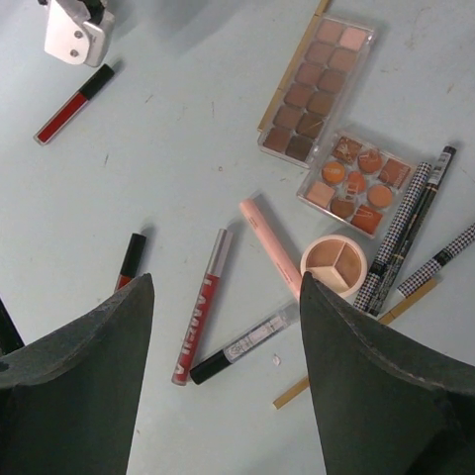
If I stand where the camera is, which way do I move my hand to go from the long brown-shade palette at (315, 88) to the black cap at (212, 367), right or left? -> left
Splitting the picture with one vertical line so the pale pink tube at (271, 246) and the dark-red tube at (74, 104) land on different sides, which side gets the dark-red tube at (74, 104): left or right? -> left
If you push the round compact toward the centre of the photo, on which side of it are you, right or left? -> right
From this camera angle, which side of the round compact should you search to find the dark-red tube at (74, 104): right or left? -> left
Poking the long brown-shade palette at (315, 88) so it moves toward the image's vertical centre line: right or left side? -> right
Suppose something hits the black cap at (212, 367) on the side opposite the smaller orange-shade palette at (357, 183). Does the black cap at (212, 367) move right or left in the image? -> right
